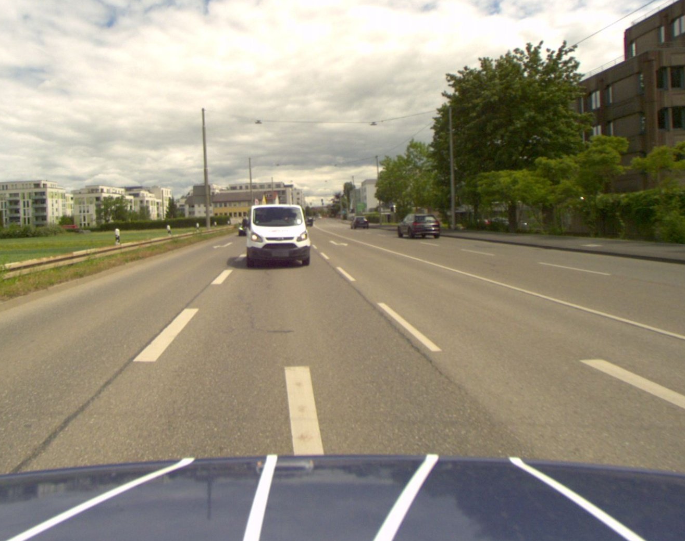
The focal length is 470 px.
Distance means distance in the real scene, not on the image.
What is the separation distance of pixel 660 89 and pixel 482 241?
22.0 meters

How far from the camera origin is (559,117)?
124ft

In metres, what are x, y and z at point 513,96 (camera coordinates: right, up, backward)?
(12.09, 12.80, -35.56)

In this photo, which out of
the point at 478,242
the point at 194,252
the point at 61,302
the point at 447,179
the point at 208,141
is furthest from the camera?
the point at 447,179

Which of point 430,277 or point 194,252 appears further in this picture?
point 194,252

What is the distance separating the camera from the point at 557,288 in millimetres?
11198

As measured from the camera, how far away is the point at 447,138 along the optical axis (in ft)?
149

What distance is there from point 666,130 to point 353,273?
3533 centimetres

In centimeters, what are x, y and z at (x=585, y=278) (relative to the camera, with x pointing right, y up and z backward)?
(582, -13, -1283)

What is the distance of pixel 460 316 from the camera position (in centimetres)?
818

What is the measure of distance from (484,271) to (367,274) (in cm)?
331

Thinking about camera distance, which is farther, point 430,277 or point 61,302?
point 430,277

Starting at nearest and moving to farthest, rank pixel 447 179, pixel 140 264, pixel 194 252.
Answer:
pixel 140 264, pixel 194 252, pixel 447 179

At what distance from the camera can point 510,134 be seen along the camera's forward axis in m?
35.6

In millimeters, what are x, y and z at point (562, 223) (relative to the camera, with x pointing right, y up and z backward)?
(13249, 3090, -31618)

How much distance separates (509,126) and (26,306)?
3546 centimetres

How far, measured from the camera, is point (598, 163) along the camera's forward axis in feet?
76.9

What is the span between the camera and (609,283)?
1201cm

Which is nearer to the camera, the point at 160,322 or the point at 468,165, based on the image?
the point at 160,322

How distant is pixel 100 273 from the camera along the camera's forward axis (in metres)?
12.1

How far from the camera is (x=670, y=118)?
38128 mm

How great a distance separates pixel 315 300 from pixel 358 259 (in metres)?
8.77

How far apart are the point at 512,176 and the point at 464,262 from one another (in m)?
19.3
